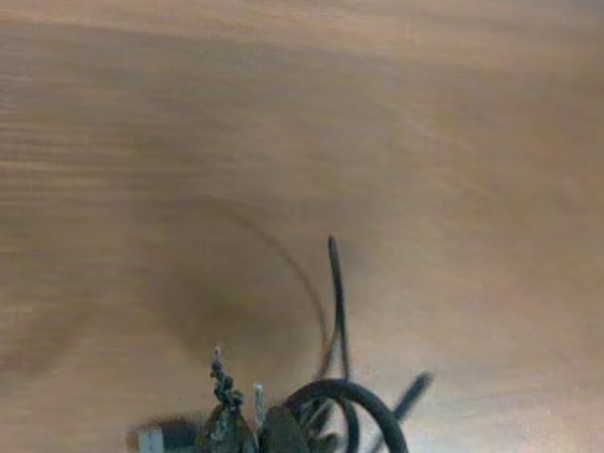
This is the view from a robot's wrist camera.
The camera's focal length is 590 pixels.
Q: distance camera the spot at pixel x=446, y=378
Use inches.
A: 15.3 in
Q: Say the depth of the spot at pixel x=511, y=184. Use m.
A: 0.463 m
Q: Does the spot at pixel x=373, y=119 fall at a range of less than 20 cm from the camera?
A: no
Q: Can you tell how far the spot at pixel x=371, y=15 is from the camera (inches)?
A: 17.3 in
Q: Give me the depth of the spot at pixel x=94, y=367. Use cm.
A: 28.9 cm
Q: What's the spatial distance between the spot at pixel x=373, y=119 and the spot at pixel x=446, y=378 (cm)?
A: 18.3 cm
